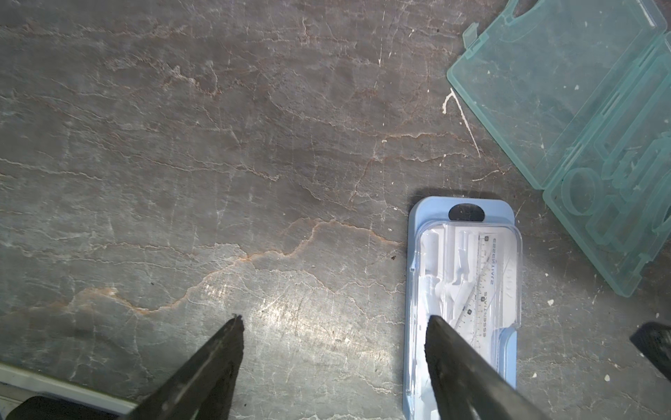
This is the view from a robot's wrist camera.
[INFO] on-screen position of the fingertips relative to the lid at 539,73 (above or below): below
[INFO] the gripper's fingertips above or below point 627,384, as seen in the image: above
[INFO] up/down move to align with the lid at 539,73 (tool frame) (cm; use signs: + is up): +9.0
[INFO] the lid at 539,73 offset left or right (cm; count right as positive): +21.8
